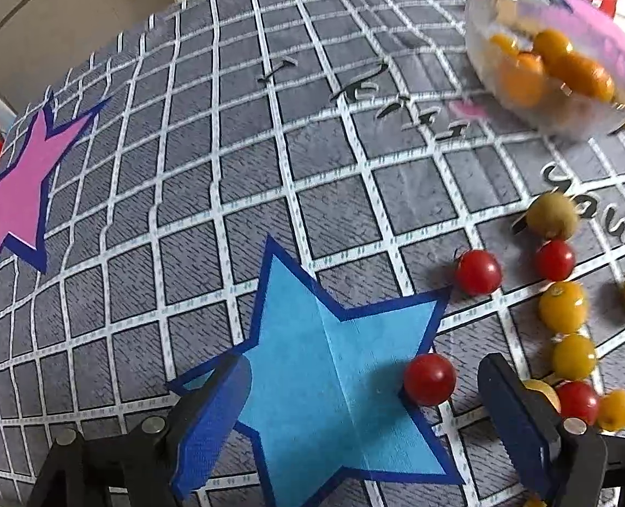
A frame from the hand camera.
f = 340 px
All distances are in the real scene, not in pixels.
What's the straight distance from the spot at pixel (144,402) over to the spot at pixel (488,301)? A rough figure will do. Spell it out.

seven inches

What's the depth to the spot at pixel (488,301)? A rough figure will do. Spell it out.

five inches

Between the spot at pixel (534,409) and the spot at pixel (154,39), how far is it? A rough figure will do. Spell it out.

fifteen inches

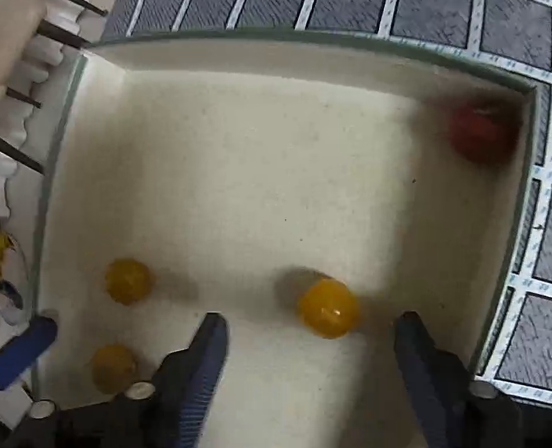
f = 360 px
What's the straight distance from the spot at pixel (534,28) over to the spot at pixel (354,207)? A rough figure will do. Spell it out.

four inches

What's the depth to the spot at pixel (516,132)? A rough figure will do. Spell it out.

four inches

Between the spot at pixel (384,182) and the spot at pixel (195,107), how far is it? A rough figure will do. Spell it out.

four inches

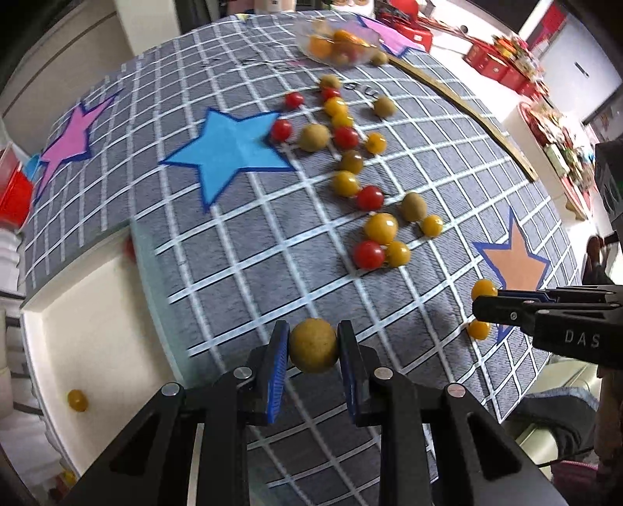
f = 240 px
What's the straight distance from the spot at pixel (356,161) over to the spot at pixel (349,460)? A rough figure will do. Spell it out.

ten inches

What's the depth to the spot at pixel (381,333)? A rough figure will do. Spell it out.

seven inches

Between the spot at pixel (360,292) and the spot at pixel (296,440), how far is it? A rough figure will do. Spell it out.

five inches

